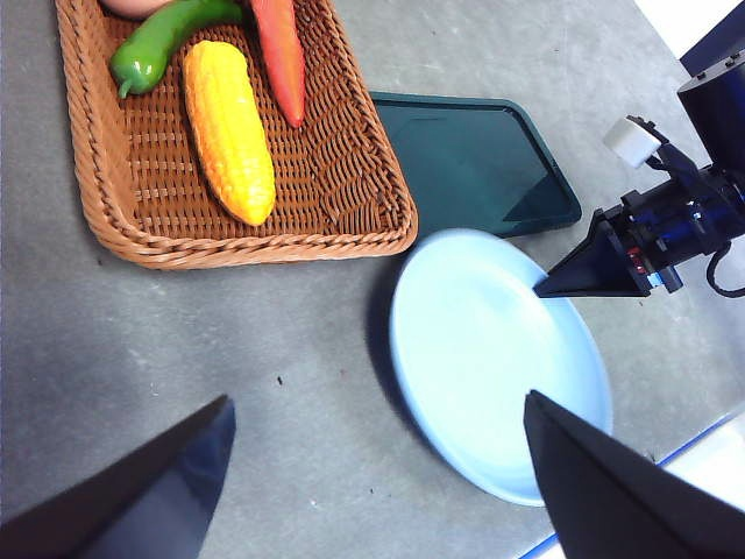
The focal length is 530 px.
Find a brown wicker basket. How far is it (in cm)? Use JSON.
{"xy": [128, 239], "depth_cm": 25.6}
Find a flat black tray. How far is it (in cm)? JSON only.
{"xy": [477, 163], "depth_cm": 52.5}
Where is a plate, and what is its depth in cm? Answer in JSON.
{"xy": [489, 361], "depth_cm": 40.7}
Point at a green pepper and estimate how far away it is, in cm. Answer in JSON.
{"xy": [163, 36], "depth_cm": 36.2}
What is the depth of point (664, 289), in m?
0.579
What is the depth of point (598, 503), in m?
0.088
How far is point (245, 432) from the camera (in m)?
0.303
